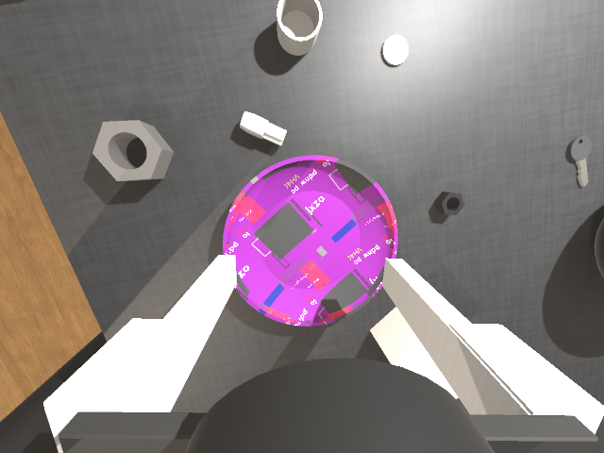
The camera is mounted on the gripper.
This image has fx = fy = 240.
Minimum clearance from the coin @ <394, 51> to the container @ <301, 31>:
52 mm
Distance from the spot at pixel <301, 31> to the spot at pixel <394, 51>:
73 mm
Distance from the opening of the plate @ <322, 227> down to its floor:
15 mm
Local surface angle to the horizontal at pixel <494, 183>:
0°
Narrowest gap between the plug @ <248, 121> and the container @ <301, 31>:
52 mm
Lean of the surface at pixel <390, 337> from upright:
0°
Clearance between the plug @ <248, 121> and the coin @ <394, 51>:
96 mm
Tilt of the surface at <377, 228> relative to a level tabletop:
28°
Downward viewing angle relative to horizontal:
77°
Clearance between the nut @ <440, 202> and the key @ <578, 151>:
115 mm
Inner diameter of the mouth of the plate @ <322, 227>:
137 mm
